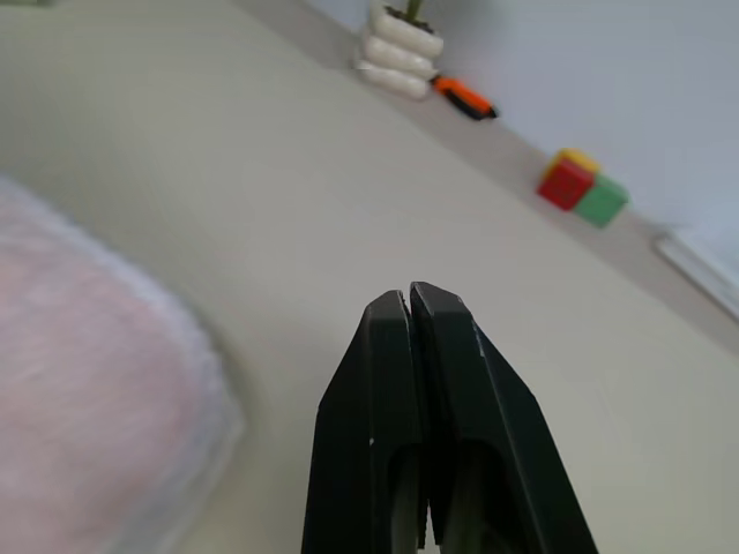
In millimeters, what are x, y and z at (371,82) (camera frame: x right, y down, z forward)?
(8, -229, 541)

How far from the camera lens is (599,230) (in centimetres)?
47.9

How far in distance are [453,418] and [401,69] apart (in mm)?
548

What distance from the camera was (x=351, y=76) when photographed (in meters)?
0.54

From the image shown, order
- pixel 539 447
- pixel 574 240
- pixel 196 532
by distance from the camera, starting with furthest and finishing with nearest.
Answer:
pixel 574 240
pixel 196 532
pixel 539 447

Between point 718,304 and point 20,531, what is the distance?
0.56m

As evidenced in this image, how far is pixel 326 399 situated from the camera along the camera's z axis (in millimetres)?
67

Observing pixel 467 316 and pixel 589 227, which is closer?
pixel 467 316

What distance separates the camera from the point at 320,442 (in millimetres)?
61

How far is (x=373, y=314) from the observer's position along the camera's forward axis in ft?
0.26

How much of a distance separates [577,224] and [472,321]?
17.68 inches

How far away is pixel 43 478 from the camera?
5.20 inches

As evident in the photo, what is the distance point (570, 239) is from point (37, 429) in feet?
1.40

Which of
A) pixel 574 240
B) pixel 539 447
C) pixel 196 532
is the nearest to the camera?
pixel 539 447

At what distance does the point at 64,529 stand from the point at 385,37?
52.8 centimetres

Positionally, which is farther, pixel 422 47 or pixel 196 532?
pixel 422 47

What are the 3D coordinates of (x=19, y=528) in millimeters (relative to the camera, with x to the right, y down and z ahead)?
(-95, 70, 123)

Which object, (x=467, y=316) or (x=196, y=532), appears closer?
(x=467, y=316)

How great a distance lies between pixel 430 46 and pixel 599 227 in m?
0.28

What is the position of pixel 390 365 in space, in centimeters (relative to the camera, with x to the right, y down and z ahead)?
(0.4, 1.3, 6.8)

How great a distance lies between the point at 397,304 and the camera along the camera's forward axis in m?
0.09

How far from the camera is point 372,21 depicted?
0.52 metres

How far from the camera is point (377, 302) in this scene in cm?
8.7
